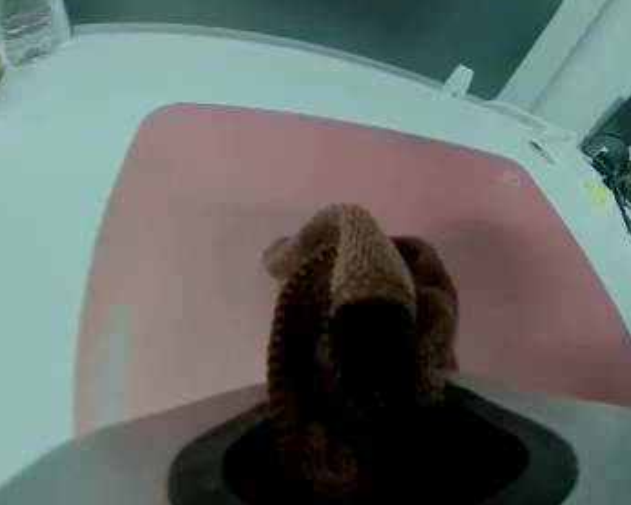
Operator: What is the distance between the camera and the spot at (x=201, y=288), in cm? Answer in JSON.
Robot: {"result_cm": 13.1}
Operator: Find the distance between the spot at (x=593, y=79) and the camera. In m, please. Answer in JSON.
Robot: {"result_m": 0.455}
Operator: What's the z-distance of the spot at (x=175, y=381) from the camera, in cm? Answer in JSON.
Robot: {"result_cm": 10.7}
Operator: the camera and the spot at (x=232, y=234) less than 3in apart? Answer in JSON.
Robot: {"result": false}
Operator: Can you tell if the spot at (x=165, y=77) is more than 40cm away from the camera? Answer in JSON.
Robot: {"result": false}
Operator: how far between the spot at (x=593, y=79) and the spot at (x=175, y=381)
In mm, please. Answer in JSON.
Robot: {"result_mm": 1060}
